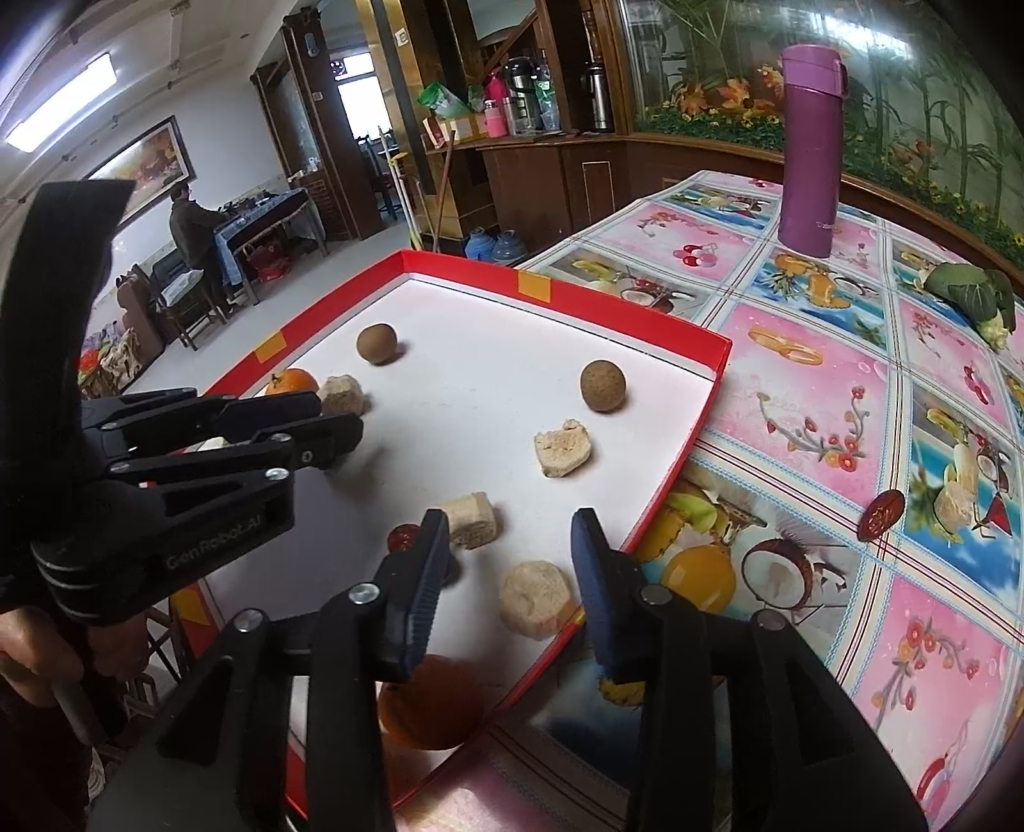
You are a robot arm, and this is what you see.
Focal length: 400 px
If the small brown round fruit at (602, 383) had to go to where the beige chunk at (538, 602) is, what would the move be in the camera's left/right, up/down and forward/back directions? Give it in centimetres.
Left 3.3cm; down 7.6cm; back 5.6cm
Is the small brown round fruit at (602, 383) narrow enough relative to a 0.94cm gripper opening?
Nope
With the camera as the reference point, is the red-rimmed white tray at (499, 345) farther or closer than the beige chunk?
Farther
